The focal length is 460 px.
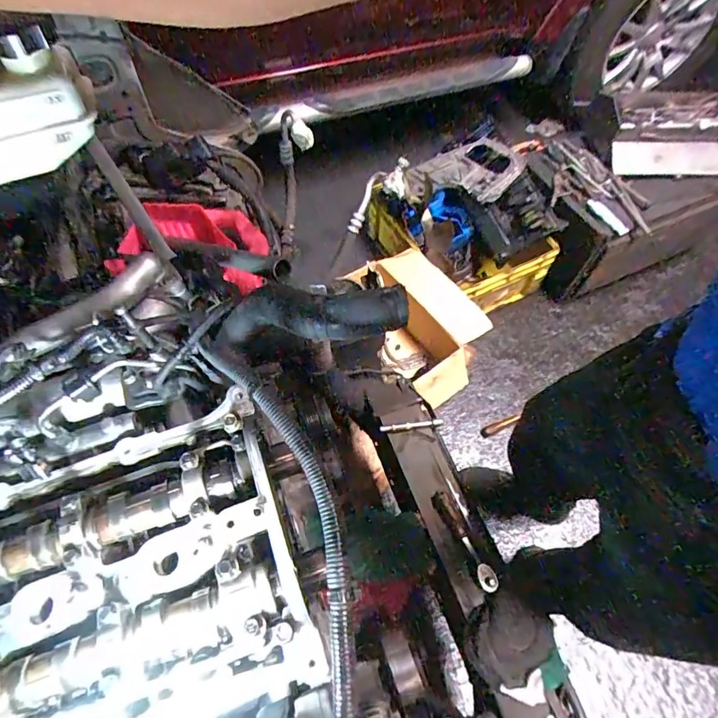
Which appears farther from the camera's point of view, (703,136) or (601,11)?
(601,11)

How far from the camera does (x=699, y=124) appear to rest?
5.379 feet

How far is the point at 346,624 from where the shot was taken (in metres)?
0.292

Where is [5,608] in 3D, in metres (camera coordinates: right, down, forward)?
(-0.288, 0.203, 0.357)

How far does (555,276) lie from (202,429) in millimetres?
1578

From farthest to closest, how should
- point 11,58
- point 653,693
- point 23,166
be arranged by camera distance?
point 653,693, point 23,166, point 11,58

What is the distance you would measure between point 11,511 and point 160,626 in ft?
0.630

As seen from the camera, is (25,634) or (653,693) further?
(653,693)

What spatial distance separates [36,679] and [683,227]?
213.3 centimetres

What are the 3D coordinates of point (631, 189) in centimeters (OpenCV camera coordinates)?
(86.3, -54.0, 152.8)

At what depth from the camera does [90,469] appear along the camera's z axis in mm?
414

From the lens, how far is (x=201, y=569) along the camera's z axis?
374 mm

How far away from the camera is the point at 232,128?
102.9cm

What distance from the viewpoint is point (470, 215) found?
64.06 inches

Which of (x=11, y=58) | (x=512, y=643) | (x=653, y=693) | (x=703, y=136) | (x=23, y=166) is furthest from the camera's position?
(x=703, y=136)

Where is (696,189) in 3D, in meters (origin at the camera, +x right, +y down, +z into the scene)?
(1.078, -0.546, 1.558)

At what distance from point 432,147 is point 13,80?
2.080 meters

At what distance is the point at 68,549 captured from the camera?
0.357 metres

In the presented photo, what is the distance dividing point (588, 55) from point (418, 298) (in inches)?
69.24

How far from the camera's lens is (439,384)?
1311 millimetres

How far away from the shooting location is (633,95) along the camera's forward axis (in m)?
2.249

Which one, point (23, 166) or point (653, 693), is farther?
point (653, 693)

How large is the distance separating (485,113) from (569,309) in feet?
3.563
